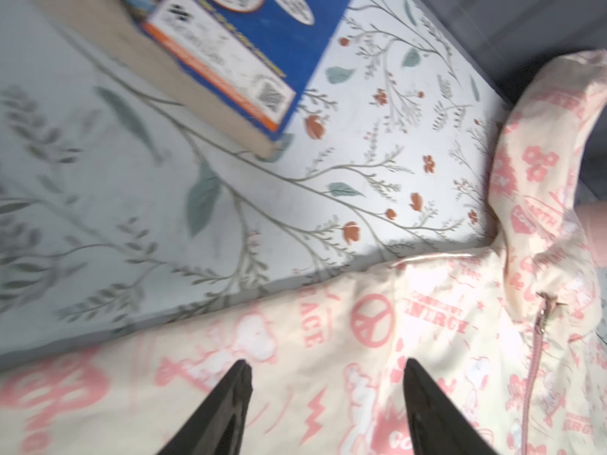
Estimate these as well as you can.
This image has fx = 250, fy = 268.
**Question:** Find the distance between the surface at (385,93) and the camera. Round it.
**Answer:** 21 centimeters.

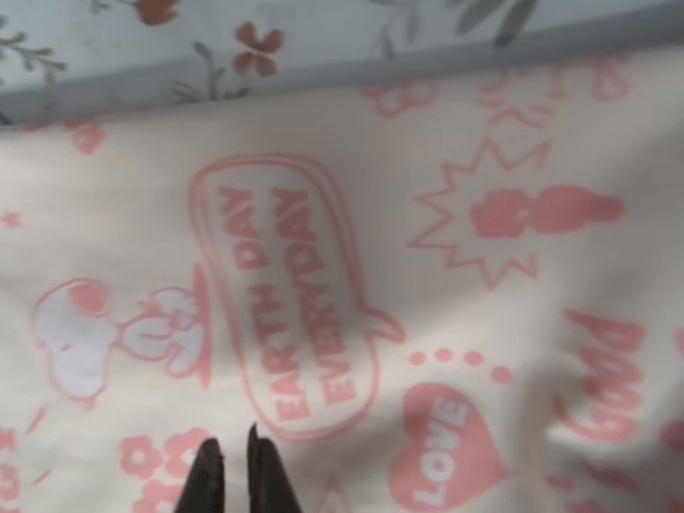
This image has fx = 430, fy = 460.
**Question:** Find the distance between the surface at (181,101) and the camera. Round it.
**Answer:** 10 centimeters.

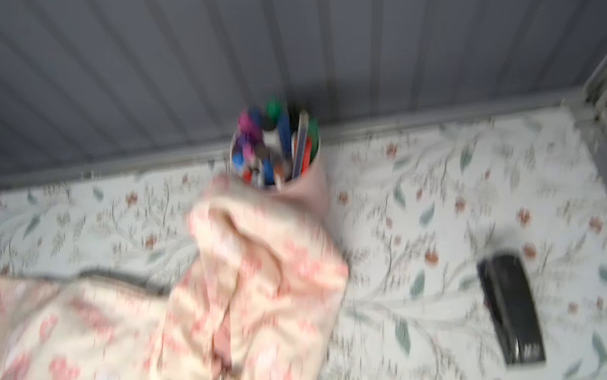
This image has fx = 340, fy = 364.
**Question:** Find the distance between the surface at (8,48) and the camera. Round it.
**Answer:** 38 centimeters.

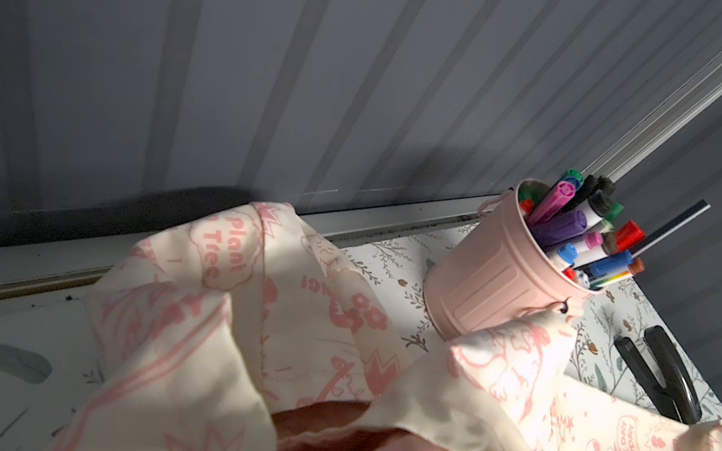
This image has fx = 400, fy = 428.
**Question:** Find the distance between the surface at (91,169) and the camera. Round it.
**Answer:** 23 centimeters.

